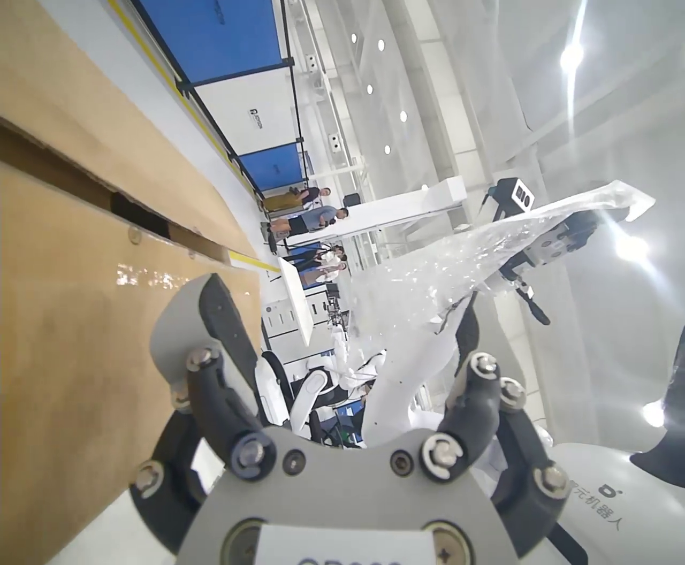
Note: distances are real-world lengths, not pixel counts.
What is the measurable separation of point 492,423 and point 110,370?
140 mm

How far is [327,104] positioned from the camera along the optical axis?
553.4 centimetres

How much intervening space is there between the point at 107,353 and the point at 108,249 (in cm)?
4.3

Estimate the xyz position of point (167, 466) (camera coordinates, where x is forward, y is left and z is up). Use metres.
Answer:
(0.067, 0.051, -0.051)

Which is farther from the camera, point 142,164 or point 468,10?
point 468,10

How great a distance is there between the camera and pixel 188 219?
0.557ft

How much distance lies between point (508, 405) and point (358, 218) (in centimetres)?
561.0

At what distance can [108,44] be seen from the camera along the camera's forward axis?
1.35 metres

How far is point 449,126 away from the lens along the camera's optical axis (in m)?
4.95

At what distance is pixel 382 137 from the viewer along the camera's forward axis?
20.436 ft

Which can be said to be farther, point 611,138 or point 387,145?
point 387,145

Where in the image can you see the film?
[428, 268]

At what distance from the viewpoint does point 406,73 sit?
505.9 cm

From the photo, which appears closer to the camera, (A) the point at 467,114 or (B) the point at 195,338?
(B) the point at 195,338

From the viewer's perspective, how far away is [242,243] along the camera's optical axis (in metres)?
0.30

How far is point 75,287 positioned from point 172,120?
109.49 inches

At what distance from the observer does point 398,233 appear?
21.823ft

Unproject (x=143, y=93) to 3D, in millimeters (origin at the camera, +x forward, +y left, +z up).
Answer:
(1679, 1455, 1330)
